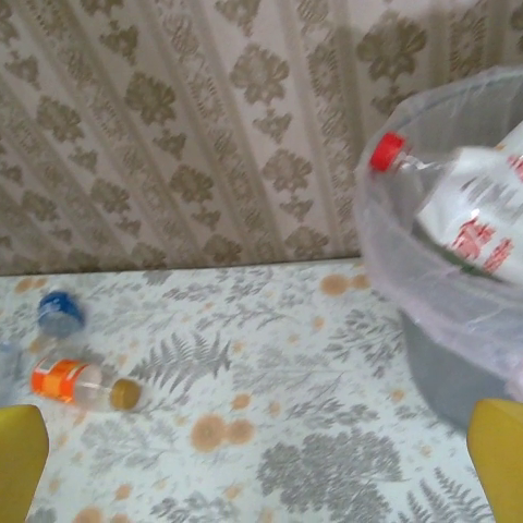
To drag the red-capped bottle across to the translucent liner, does it go up or down in the image?

Down.

What horizontal direction in the frame should the bin near (x=467, y=376) be shifted so that it lines up with the gripper?

Left.

As pictured, are the gripper fingers to the left or the right of the translucent liner?

Left.

To place the red-capped bottle at the horizontal centre of the image, should we move it left or right?

Left.

Does a 6.5 in forward stroke of the gripper carry the fingertips past the red-capped bottle?

Nope.

To land on the red-capped bottle, should the bin near (x=467, y=376) move up or down on screen?

Up.

